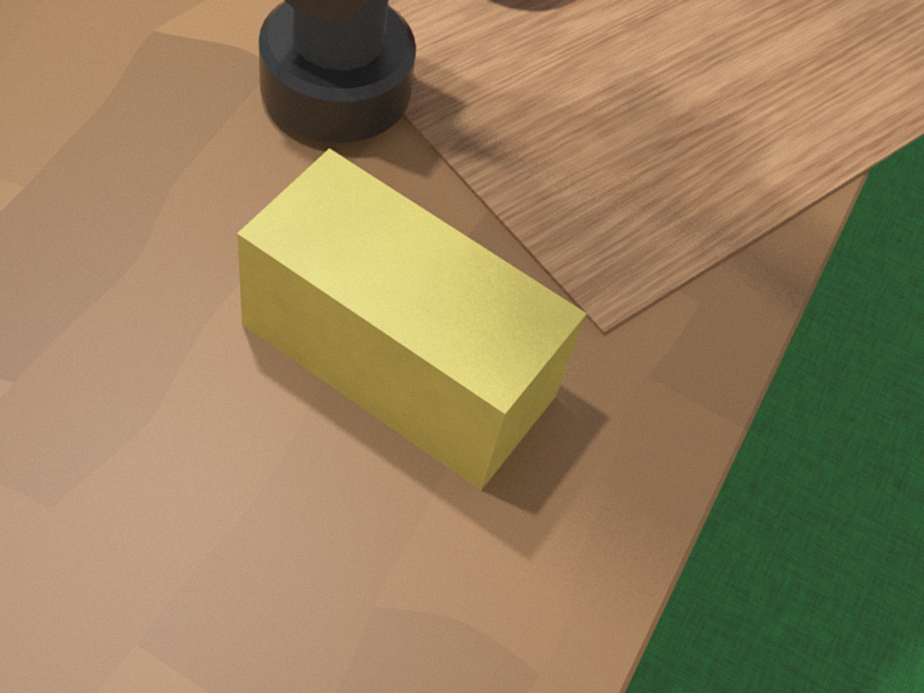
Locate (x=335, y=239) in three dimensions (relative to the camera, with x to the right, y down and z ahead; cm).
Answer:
(-4.8, -4.0, 46.9)

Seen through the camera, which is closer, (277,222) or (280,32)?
(277,222)

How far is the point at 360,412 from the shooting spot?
502mm

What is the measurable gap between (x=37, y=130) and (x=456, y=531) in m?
0.266

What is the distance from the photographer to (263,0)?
0.620 m

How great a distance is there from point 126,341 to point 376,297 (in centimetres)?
11.8

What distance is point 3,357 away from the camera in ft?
1.627

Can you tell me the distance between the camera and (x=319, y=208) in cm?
47.6

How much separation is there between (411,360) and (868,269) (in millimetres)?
1064

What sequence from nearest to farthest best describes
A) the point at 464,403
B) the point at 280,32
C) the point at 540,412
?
the point at 464,403 → the point at 540,412 → the point at 280,32

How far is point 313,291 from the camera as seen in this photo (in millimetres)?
461

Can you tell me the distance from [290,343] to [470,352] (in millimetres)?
90

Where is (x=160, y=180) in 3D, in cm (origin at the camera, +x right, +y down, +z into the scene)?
(-13.5, -7.4, 55.2)

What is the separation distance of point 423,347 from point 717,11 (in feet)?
1.014

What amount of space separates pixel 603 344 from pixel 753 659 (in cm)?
69.6

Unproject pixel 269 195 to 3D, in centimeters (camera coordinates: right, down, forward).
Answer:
(-8.6, -6.8, 55.5)

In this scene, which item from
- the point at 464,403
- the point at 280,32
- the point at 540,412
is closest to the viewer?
the point at 464,403

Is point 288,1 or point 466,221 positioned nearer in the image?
point 288,1

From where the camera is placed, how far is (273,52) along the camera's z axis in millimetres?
551

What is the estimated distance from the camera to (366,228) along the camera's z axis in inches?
18.64

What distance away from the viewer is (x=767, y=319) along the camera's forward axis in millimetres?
552

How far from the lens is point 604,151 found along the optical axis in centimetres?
59.1
